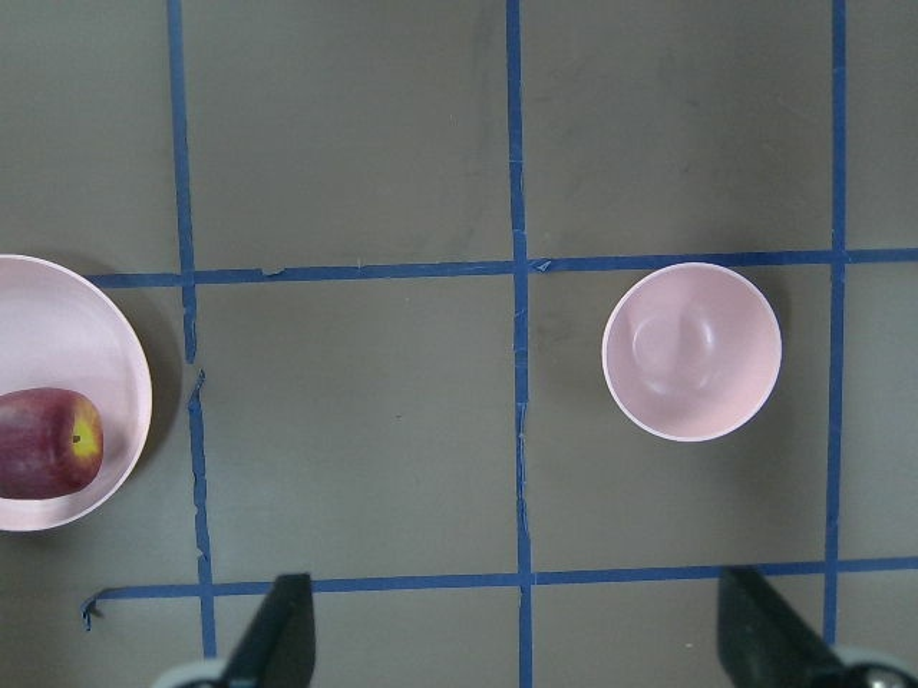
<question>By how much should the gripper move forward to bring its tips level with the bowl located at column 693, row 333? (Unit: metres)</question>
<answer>0.336 metres</answer>
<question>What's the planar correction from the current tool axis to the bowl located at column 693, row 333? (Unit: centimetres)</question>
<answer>Right by 15.5 centimetres; up by 3.3 centimetres</answer>
